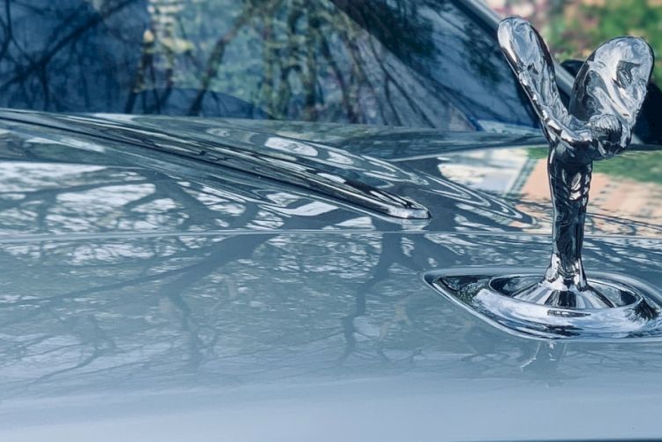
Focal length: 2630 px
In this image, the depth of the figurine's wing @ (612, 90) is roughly 94.5 cm.
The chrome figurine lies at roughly 92.1 cm from the camera.
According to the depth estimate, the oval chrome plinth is 91.5 cm from the camera.
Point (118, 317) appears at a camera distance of 88.9 cm.
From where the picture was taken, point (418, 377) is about 85.5 cm away.
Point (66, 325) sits 88.0 cm from the camera.
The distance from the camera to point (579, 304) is 92.4 cm.
